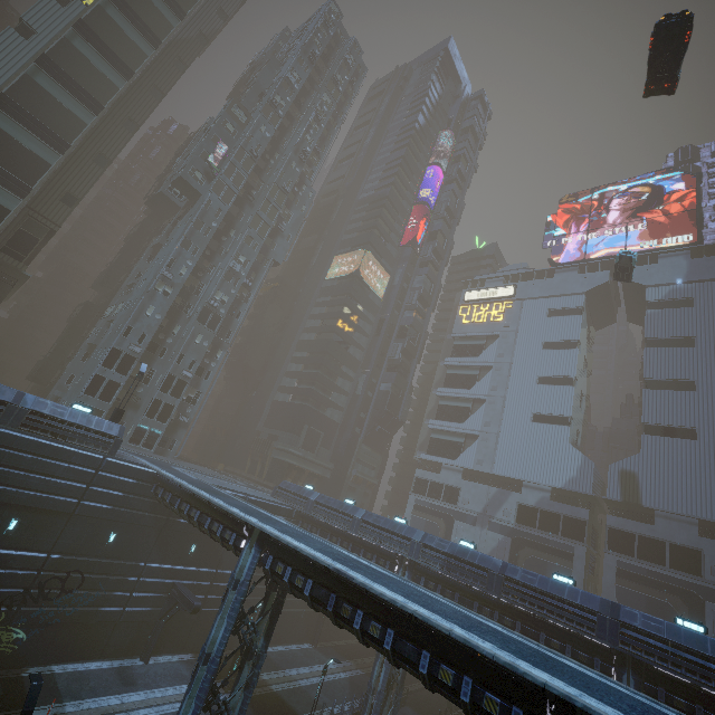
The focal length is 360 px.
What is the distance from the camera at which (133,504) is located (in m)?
24.9

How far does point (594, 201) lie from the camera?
62688 millimetres

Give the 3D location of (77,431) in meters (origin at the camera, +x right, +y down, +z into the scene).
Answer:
(-17.93, 4.76, 22.91)

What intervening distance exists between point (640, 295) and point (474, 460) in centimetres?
3526

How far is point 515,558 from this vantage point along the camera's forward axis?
44.8m

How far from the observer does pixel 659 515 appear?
39.0 m

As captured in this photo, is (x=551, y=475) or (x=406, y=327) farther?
(x=406, y=327)

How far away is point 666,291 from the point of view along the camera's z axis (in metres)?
49.2

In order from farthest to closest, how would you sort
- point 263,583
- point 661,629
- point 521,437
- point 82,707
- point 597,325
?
point 597,325, point 521,437, point 263,583, point 82,707, point 661,629

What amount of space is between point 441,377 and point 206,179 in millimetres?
49339

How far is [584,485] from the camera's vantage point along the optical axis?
44.2 metres

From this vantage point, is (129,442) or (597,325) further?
(597,325)

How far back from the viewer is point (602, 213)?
60625 millimetres

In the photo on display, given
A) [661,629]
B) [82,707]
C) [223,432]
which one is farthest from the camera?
[223,432]

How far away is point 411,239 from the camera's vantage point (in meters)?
75.9

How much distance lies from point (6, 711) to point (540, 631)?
28693 mm

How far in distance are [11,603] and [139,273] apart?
1497 inches

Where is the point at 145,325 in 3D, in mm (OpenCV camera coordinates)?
(-22651, -3407, 38250)

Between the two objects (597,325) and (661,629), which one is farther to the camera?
(597,325)

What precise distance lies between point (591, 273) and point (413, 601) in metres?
60.8

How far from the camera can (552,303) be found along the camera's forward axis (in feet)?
192

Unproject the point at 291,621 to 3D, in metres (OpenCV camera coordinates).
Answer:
(-6.60, 26.24, 35.50)

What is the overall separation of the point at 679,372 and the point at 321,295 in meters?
54.8
